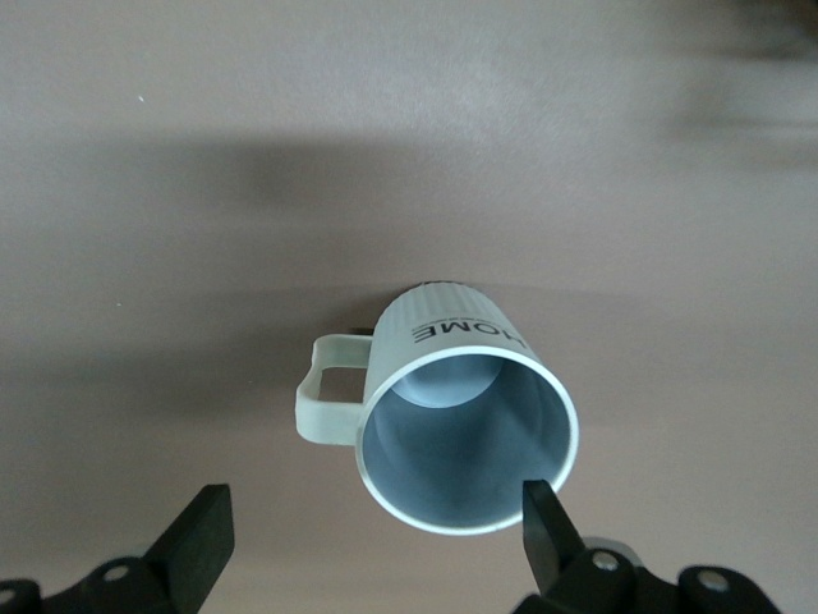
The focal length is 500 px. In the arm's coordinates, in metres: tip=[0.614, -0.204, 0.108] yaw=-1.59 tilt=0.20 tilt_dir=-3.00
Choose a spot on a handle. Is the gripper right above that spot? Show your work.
Handle: pixel (322, 421)
Going straight down, the gripper lands at: (381, 429)
Error right in the picture: about -0.023 m
Error up in the picture: about 0.007 m
Picture right, in the arm's axes = (cos(yaw), sin(yaw)) = (cos(-1.59), sin(-1.59)) = (-0.019, -1.000)
Picture up, in the arm's axes = (-sin(yaw), cos(yaw)) = (1.000, -0.019)
Move = error right * picture right + error up * picture up = -0.023 * (-0.019, -1.000) + 0.007 * (1.000, -0.019) = (0.007, 0.023) m
New position = tip + move = (0.614, -0.204) + (0.007, 0.023) = (0.621, -0.181) m
Length of the move = sqrt(0.007^2 + 0.023^2) = 0.024 m
Lined up (within 0.02 m)? 0.024 >= 0.02, so no
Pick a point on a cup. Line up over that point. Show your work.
Cup: pixel (464, 416)
Going straight down, the gripper lands at: (381, 429)
Error right in the picture: about 0.043 m
Error up in the picture: about -0.030 m, after correcting for the viewing angle (in raw pixels, the point is above the landing spot)
Picture right, in the arm's axes = (cos(yaw), sin(yaw)) = (cos(-1.59), sin(-1.59)) = (-0.019, -1.000)
Picture up, in the arm's axes = (-sin(yaw), cos(yaw)) = (1.000, -0.019)
Move = error right * picture right + error up * picture up = 0.043 * (-0.019, -1.000) + (-0.030) * (1.000, -0.019) = (-0.031, -0.042) m
New position = tip + move = (0.614, -0.204) + (-0.031, -0.042) = (0.583, -0.246) m
Length of the move = sqrt((-0.031)^2 + (-0.042)^2) = 0.052 m
Lined up before the move (within 0.02 m)? 0.052 >= 0.02, so no
